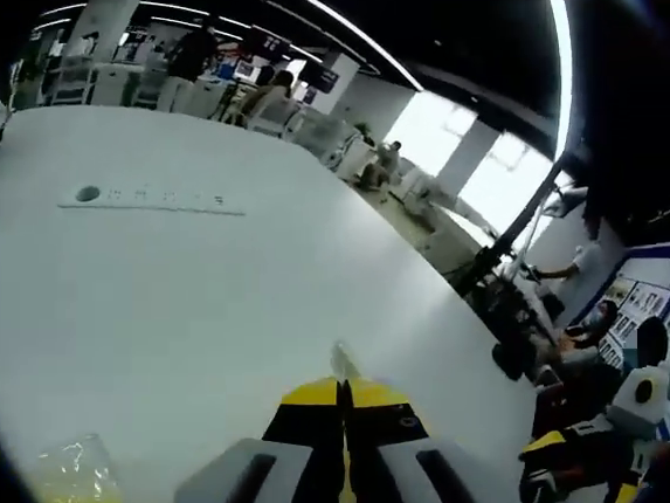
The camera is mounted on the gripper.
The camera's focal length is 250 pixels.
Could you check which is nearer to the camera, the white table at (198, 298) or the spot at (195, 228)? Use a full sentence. From the camera's viewpoint, the closer of the white table at (198, 298) and the spot at (195, 228) is the white table at (198, 298).
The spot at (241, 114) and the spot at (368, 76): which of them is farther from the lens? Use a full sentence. In terms of distance to the camera, between the spot at (241, 114) and the spot at (368, 76) the larger belongs to the spot at (368, 76).
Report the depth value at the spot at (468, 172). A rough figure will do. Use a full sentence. From the viewpoint of this photo, the spot at (468, 172) is 4.0 m away.
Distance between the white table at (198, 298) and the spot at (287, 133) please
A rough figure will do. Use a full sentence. The real-world distance between the white table at (198, 298) and the spot at (287, 133) is approximately 2.6 m.
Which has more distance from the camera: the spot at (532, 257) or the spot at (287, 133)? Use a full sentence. Between the spot at (287, 133) and the spot at (532, 257), the more distant from the lens is the spot at (532, 257).
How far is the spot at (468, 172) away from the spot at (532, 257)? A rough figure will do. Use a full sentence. Measured in 3D, the distance from the spot at (468, 172) to the spot at (532, 257) is 2.0 m.
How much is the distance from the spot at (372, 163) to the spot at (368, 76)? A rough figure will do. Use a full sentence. A straight line from the spot at (372, 163) to the spot at (368, 76) would be 3.4 m long.
